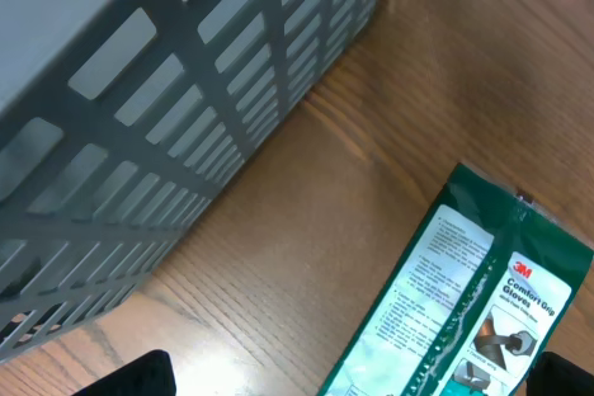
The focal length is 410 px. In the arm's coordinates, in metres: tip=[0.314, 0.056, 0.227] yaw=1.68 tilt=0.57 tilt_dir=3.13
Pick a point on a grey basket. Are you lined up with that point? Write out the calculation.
Grey basket: at (93, 158)
Where the gripper would land: (323, 304)
Gap right in the picture ≈ -0.075 m
Gap up in the picture ≈ 0.059 m
Picture right, in the arm's axes = (cos(yaw), sin(yaw)) = (cos(1.68), sin(1.68)) = (-0.109, 0.994)
Picture up, in the arm's axes = (-sin(yaw), cos(yaw)) = (-0.994, -0.109)
Move = gap right × picture right + gap up × picture up = -0.075 × (-0.109, 0.994) + 0.059 × (-0.994, -0.109) = (-0.050, -0.081) m
New position = tip + move = (0.314, 0.056) + (-0.050, -0.081) = (0.264, -0.025) m
Distance to move = √((-0.050)² + (-0.081)²) = 0.095 m
Lined up (within 0.02 m)? 0.095 ≥ 0.02, so no
